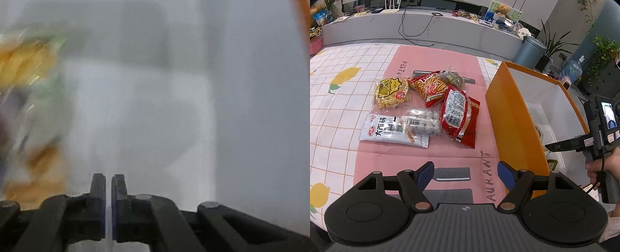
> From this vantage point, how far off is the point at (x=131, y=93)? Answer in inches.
The point at (x=131, y=93) lies at roughly 8.1 inches from the camera.
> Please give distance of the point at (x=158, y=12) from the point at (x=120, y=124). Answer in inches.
As the crow flies, the point at (x=158, y=12) to the point at (x=120, y=124) is 3.8 inches.
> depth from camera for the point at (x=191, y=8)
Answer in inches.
Looking through the camera, the point at (x=191, y=8) is about 9.5 inches away.
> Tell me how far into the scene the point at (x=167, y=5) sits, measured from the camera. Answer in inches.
The point at (x=167, y=5) is at a depth of 9.2 inches.
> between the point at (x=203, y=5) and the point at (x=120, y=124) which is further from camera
For the point at (x=203, y=5) versus the point at (x=120, y=124), the deeper object is the point at (x=203, y=5).
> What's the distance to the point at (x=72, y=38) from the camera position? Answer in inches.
The point at (x=72, y=38) is at a depth of 8.0 inches.
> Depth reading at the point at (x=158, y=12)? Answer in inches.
The point at (x=158, y=12) has a depth from the camera of 9.0 inches.
